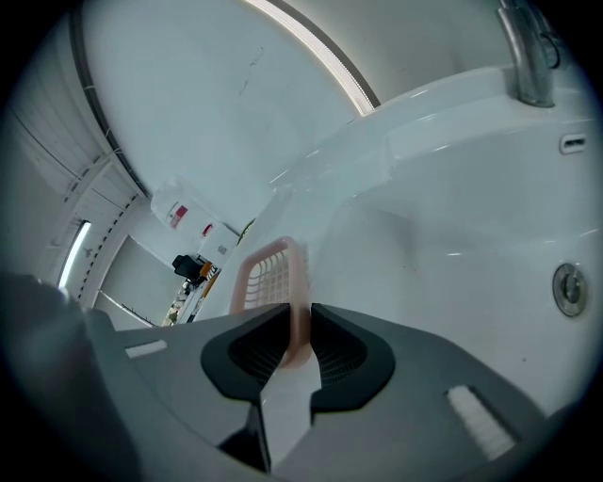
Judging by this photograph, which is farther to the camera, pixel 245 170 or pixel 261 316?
pixel 245 170

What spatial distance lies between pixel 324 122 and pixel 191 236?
110.8 centimetres

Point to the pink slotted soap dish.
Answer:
[266, 274]

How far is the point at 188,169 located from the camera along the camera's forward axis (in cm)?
57.9

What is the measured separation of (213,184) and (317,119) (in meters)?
0.587

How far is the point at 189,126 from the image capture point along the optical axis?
1.112 ft

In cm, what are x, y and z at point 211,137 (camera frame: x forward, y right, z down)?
(35.5, -29.1, -31.5)

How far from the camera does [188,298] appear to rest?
9.185 ft

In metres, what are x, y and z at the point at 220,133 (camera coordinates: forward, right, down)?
(0.329, -0.242, -0.303)

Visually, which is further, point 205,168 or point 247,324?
point 205,168

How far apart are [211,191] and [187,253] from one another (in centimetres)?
319.9

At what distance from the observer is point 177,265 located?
260.9 cm

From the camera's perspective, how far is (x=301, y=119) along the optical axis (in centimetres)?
22.9

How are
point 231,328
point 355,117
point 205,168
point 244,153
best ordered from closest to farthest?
1. point 231,328
2. point 355,117
3. point 244,153
4. point 205,168

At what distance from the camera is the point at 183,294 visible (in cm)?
279.7

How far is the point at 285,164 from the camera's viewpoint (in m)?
0.340

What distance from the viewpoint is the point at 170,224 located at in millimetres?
799

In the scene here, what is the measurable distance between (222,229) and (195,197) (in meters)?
0.294
